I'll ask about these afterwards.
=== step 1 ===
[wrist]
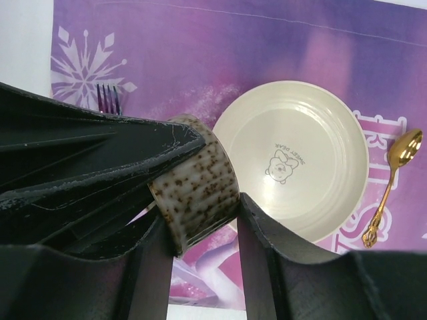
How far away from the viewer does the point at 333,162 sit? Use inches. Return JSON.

{"result_in": 13.0}

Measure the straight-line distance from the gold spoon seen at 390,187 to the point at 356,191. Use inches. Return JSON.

{"result_in": 2.4}

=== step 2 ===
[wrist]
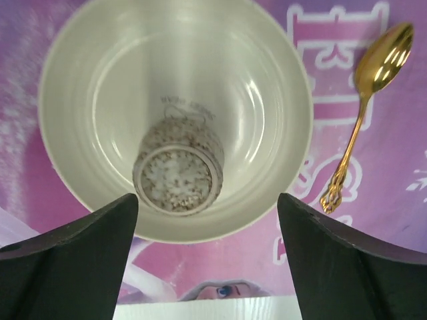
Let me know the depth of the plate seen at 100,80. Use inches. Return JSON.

{"result_in": 7.6}

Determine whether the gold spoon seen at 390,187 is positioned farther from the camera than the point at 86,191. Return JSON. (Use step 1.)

{"result": true}

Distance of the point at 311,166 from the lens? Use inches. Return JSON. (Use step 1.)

{"result_in": 13.0}

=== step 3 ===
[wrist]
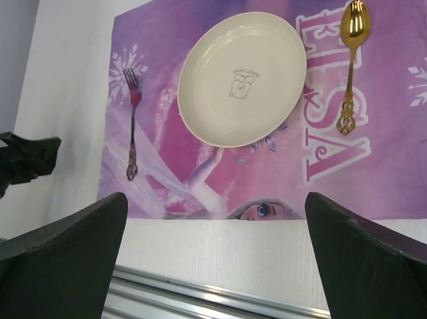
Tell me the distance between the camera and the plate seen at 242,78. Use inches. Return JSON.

{"result_in": 17.1}

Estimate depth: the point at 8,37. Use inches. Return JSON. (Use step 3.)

{"result_in": 32.2}

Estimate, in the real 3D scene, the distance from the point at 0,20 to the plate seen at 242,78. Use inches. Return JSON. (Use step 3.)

{"result_in": 29.6}

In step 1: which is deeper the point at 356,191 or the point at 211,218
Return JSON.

{"result": "point at 356,191"}

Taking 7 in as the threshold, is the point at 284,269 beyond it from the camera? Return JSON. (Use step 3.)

{"result": true}

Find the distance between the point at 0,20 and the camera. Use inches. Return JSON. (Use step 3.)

{"result_in": 31.6}

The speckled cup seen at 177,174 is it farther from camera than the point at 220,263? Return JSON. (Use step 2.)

{"result": false}

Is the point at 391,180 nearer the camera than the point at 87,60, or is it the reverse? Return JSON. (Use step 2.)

{"result": "point at 87,60"}

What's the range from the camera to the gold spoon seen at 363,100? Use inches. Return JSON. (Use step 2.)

{"result_in": 8.3}

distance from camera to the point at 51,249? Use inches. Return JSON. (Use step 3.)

{"result_in": 3.3}

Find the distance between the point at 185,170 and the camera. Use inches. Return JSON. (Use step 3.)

{"result_in": 18.2}

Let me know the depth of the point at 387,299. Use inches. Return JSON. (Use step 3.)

{"result_in": 3.1}

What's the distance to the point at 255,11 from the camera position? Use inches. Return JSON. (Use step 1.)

{"result_in": 12.5}

